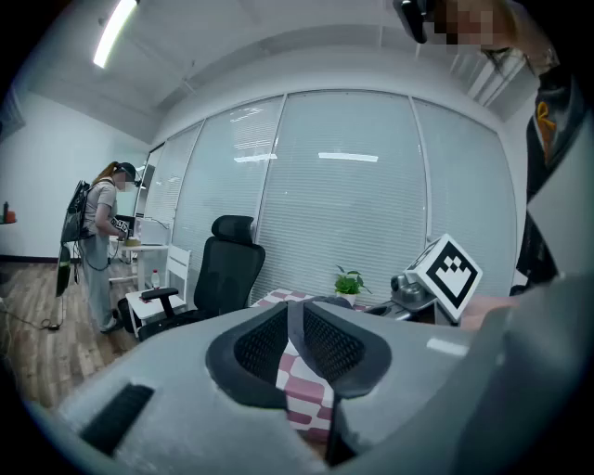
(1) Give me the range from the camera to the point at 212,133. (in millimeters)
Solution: About 1217 millimeters.
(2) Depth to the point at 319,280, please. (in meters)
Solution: About 0.83 meters.
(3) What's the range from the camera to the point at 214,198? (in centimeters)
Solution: About 109 centimeters.
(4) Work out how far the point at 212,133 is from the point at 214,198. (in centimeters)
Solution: About 88 centimeters.
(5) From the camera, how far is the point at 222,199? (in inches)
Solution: About 42 inches.
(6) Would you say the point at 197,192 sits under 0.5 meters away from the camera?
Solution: Nope.
